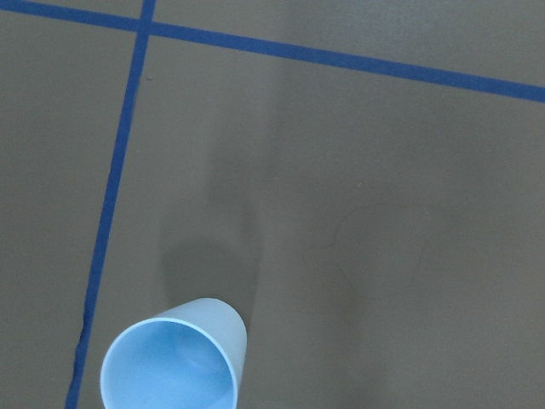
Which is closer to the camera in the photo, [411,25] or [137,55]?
[411,25]

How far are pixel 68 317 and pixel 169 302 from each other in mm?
84

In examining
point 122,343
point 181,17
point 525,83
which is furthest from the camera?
point 181,17

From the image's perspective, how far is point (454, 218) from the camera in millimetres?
269

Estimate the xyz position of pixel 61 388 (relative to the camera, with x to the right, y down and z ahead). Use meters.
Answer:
(-0.168, 0.148, 0.312)

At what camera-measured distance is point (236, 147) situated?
0.287m

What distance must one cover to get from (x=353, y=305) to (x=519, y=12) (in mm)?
228

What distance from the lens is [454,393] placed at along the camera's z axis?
27.1 centimetres

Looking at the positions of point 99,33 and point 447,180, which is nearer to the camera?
point 447,180

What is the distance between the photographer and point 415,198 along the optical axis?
271 mm

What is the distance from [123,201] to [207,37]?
0.138 metres

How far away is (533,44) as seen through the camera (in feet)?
0.855

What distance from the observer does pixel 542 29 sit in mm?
260

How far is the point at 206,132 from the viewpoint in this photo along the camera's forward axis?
0.289m

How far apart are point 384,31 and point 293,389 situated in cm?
26.3

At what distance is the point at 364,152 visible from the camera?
0.275 m

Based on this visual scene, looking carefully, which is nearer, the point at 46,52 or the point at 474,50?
the point at 474,50

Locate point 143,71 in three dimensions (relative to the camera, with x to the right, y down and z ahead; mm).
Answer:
(-97, -99, 295)

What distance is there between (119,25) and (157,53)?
3.7 cm

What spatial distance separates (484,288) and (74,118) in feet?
1.063

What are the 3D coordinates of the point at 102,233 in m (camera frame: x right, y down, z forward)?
(-0.131, 0.023, 0.303)

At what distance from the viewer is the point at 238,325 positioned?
262mm

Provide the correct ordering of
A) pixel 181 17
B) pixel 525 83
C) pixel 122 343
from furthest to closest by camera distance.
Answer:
pixel 181 17, pixel 525 83, pixel 122 343
